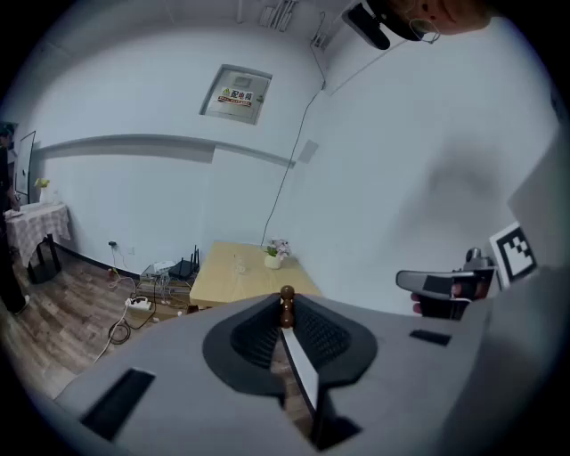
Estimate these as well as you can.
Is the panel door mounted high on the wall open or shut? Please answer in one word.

Shut

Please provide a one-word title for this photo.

Gripper

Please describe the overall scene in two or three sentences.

The photo shows a room with pale walls and a wood-look floor, viewed through a wide-angle lens above a gripper with dark, textured jaws. A light wooden table with a potted flower stands near the corner, with cables and electronic equipment on the floor beside it. A table with a checked cloth is visible at the left, and part of a person's face appears at the top right.

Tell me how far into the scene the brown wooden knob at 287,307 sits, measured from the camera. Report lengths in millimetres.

roughly 101 mm

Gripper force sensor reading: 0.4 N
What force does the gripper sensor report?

0.4 N

